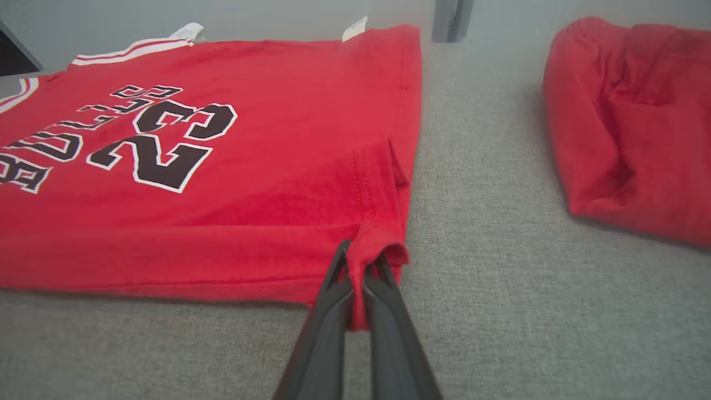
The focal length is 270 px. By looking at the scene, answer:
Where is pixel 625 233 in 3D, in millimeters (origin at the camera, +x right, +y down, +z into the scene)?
(147, 6, 144)

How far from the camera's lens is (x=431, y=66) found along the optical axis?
0.25 m

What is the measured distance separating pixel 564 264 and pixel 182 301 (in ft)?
0.63

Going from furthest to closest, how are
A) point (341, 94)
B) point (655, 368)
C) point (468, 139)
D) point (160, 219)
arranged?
point (341, 94)
point (468, 139)
point (160, 219)
point (655, 368)

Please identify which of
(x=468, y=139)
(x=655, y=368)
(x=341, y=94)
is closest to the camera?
(x=655, y=368)

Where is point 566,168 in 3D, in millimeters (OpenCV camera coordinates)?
(123, -31, 157)

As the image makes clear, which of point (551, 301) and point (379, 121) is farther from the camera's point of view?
point (379, 121)

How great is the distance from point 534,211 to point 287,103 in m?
0.19

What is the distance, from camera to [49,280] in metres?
0.13

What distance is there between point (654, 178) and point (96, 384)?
280 mm

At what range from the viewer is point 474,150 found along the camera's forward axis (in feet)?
0.60

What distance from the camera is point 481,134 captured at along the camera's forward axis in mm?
192

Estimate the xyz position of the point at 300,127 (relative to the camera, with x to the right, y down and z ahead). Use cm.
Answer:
(-4.0, -6.8, 19.7)

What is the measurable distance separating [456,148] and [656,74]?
12.8cm

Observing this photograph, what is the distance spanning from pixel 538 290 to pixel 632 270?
0.05m

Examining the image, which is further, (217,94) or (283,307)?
(217,94)

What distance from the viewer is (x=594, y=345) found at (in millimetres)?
117

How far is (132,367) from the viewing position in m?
0.12

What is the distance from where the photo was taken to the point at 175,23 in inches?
21.52

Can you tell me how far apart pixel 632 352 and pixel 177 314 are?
0.689 ft

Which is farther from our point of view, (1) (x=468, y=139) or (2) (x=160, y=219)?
(1) (x=468, y=139)

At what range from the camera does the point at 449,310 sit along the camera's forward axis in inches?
5.02

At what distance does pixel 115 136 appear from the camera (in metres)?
0.20
